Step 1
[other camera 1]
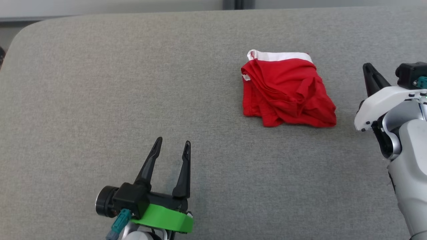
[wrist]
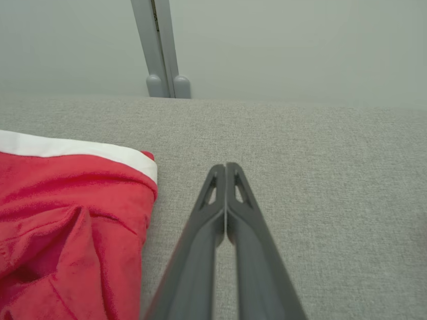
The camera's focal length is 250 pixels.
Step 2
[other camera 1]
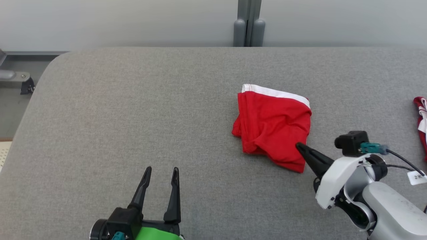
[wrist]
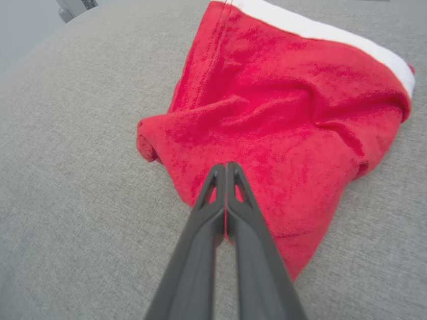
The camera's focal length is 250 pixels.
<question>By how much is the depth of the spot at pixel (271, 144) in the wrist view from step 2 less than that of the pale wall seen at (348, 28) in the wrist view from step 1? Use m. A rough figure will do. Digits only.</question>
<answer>0.32</answer>
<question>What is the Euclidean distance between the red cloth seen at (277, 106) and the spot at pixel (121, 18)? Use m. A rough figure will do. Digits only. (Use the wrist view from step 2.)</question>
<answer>0.38</answer>
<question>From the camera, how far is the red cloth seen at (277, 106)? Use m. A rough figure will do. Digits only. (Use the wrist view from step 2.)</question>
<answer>0.17</answer>
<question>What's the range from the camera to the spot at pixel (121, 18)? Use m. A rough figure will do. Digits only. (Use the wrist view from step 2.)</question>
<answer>0.42</answer>
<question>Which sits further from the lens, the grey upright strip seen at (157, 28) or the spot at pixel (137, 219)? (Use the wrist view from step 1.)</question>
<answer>grey upright strip seen at (157, 28)</answer>
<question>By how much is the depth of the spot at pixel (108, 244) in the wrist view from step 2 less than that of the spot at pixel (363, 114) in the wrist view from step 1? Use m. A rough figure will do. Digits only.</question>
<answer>0.12</answer>
